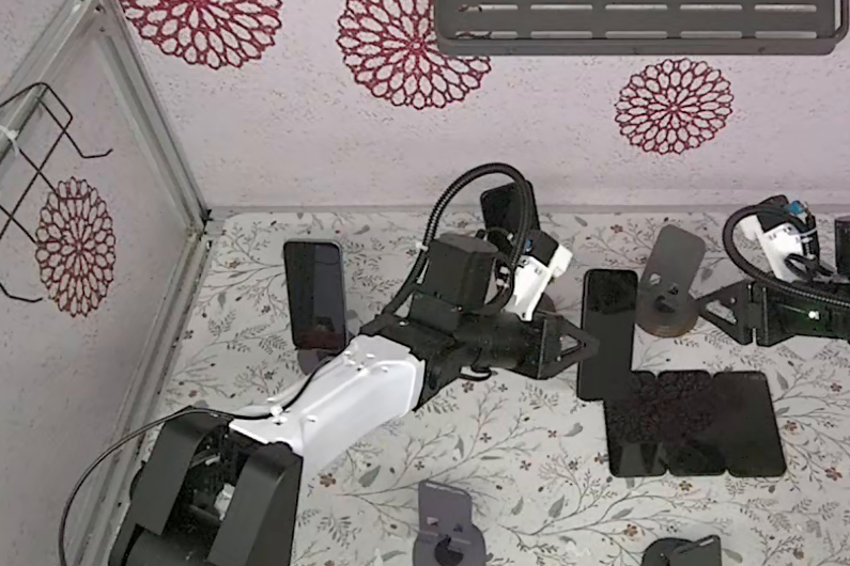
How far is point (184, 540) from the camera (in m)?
0.489
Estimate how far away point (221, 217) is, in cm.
125.1
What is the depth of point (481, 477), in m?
0.960
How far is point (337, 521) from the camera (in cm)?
92.1
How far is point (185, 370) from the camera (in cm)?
106.0
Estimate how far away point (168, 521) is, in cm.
48.9
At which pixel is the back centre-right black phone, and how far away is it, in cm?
(752, 440), 98.2 cm
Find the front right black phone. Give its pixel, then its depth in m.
(751, 441), 0.981 m
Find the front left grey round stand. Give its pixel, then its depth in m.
(450, 549), 0.847 m
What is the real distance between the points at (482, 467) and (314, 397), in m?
0.437
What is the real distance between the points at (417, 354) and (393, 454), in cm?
36.2
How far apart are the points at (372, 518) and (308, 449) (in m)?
0.433
